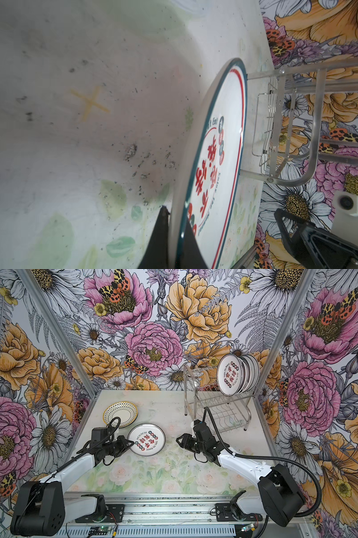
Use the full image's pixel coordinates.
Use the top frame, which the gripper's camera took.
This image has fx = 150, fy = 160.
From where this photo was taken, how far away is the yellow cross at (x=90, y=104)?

12.0 cm

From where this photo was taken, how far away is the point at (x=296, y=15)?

44.9 cm

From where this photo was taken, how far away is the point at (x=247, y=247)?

60.4 cm

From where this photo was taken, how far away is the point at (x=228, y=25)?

29.9 cm

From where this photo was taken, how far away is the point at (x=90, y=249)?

13.5 cm

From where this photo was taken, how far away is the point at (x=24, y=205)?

9.7 cm

